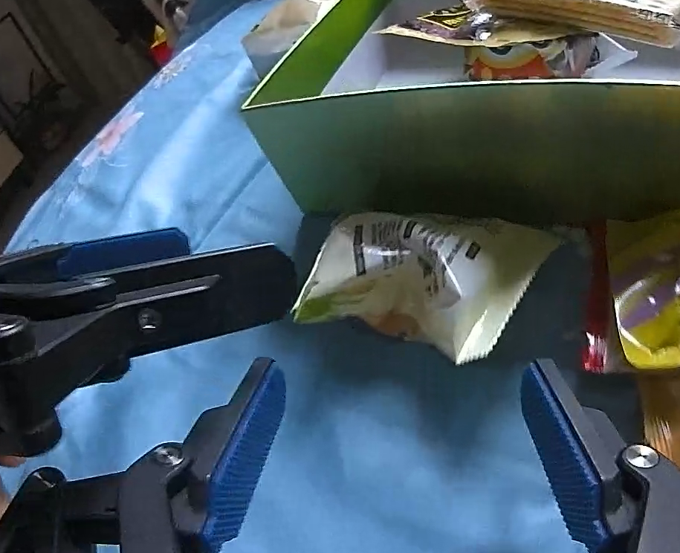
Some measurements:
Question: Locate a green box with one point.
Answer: column 553, row 163

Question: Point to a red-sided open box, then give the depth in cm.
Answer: Not visible.

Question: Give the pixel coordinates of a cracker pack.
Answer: column 583, row 2

